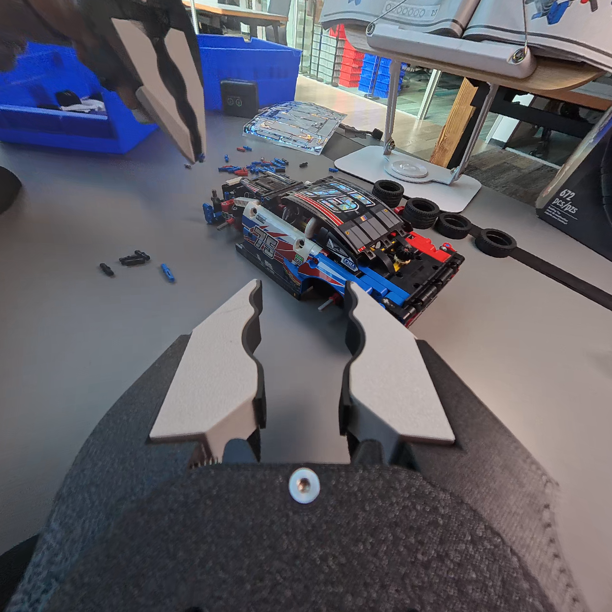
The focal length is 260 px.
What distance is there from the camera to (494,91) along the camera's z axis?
31.2 centimetres

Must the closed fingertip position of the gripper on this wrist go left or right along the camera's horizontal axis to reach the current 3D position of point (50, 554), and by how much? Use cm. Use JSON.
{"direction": "left", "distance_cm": 4.4}

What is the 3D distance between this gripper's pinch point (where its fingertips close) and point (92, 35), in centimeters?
27.5

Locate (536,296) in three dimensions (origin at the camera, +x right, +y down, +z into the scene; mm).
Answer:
(244, -10, 271)

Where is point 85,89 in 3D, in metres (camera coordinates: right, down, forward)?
(-0.457, -0.449, 0.532)

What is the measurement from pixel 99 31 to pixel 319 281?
0.246 m

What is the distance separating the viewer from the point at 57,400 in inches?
6.41

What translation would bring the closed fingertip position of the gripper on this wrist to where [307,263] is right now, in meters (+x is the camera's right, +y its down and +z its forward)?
(0.001, -0.020, 0.058)

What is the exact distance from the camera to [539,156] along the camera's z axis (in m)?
2.869

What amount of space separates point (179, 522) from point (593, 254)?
50.3 cm

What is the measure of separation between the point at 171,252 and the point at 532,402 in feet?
1.115

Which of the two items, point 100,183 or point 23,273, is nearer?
point 23,273

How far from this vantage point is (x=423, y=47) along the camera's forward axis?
305mm

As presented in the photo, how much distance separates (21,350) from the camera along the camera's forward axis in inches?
7.16

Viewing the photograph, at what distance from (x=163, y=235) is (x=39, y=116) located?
0.274 metres

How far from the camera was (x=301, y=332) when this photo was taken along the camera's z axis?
0.704 feet

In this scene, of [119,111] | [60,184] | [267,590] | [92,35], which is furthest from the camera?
[119,111]

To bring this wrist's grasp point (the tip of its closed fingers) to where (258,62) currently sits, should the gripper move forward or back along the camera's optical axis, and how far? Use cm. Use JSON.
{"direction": "forward", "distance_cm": 43.1}

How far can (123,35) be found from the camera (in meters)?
0.198

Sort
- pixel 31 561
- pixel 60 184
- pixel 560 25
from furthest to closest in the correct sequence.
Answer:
pixel 60 184, pixel 560 25, pixel 31 561

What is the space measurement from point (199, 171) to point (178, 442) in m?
0.420

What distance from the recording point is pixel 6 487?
5.26 inches

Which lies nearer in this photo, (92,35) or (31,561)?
(31,561)

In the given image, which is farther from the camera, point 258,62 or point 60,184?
point 258,62

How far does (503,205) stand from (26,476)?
0.593 metres

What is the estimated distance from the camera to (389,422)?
0.065 meters

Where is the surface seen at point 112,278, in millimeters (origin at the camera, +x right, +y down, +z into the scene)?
(-176, -25, 233)
